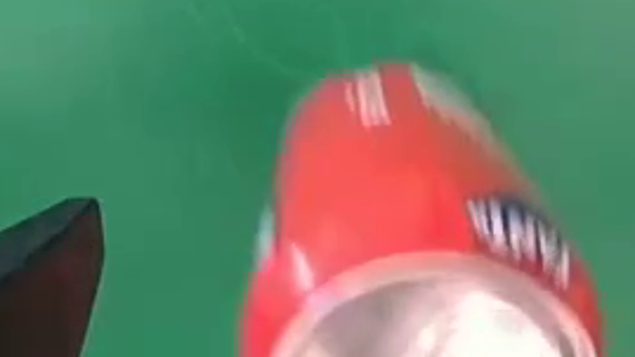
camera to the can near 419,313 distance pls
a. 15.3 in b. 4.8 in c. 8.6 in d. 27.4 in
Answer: b
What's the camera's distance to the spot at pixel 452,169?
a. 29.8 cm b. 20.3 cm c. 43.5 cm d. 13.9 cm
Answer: d
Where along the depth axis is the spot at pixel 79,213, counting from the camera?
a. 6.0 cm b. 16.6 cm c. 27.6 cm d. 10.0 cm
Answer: d
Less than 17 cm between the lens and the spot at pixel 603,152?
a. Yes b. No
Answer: b
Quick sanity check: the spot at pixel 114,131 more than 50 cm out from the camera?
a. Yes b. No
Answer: b
